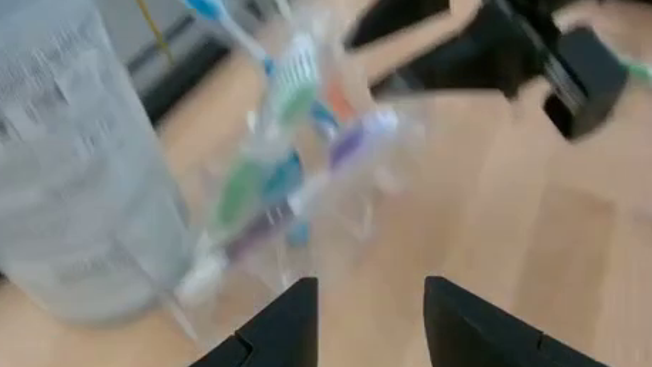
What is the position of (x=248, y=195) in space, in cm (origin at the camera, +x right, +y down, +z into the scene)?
(-3.6, 0.6, 21.2)

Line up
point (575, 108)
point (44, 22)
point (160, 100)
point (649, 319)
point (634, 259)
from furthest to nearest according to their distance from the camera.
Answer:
point (160, 100) → point (634, 259) → point (649, 319) → point (575, 108) → point (44, 22)

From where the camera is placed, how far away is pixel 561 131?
0.240m

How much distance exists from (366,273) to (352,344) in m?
0.048

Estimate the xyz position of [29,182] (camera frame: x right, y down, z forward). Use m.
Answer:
(-0.117, 0.000, 0.180)

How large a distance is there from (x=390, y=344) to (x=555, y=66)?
168 mm

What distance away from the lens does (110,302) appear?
9.96 inches

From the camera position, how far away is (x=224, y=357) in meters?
0.066

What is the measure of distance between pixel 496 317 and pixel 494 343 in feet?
0.037

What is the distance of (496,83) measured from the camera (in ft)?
0.828

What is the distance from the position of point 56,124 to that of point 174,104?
229mm

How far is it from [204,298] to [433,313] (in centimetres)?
17.5

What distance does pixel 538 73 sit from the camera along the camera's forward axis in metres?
0.232

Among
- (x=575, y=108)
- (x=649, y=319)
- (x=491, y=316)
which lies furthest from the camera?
(x=649, y=319)

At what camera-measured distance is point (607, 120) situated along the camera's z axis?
0.713 ft

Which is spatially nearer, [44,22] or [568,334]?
[44,22]

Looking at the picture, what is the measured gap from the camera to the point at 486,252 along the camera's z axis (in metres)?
0.299

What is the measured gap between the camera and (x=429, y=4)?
27.8 centimetres

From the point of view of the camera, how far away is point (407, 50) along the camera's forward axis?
444mm

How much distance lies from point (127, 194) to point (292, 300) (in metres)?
0.160

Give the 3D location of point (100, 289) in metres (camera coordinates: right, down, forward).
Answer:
(-0.120, 0.057, 0.242)

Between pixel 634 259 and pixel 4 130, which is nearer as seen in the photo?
pixel 4 130
